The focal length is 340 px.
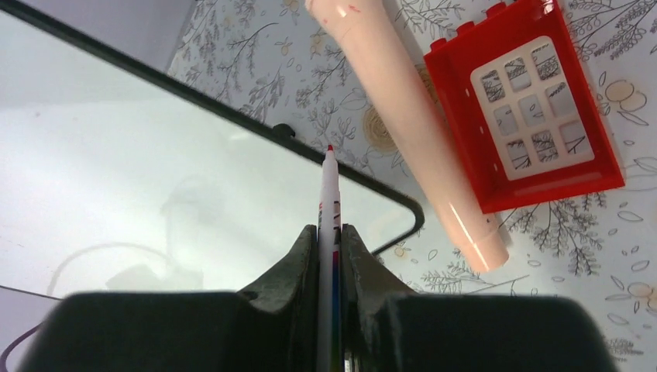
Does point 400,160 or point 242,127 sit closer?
point 242,127

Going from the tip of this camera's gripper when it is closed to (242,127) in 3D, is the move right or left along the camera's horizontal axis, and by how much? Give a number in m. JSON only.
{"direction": "left", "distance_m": 0.046}

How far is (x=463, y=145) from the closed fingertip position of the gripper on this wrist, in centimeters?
10.1

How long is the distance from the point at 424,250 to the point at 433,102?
0.375 feet

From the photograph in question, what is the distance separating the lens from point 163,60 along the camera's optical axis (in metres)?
0.442

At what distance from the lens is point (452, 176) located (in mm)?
200

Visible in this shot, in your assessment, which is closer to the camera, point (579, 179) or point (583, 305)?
point (579, 179)

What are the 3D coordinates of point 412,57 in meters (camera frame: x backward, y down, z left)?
(-0.224, -0.089, -0.054)

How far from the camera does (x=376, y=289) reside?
78 mm

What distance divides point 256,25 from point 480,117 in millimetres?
225

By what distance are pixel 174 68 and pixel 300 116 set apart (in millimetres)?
230

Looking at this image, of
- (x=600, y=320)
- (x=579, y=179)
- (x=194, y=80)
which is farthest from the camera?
(x=194, y=80)

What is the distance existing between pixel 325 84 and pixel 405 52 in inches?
3.51

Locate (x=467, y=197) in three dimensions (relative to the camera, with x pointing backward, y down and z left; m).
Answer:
(-0.200, 0.004, -0.081)

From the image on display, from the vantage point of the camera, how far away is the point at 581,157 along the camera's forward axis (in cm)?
17.8

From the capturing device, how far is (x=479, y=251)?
8.00 inches

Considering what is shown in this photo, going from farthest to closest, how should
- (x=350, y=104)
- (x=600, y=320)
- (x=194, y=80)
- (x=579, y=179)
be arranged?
(x=194, y=80)
(x=350, y=104)
(x=600, y=320)
(x=579, y=179)

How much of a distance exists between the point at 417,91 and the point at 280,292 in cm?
16.6

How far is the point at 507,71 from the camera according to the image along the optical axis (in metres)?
0.190

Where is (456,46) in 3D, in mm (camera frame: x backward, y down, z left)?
(-179, -77, -67)

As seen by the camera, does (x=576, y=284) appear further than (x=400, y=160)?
No

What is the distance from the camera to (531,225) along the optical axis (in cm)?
20.6

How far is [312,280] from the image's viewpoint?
85 mm

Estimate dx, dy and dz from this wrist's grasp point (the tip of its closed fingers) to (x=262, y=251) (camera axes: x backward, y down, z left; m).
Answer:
(-0.113, 0.030, 0.053)

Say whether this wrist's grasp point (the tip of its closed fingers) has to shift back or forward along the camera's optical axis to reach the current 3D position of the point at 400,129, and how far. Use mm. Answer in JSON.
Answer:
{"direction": "forward", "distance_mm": 59}

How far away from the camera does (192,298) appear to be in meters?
0.034

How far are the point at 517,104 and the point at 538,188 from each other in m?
0.050
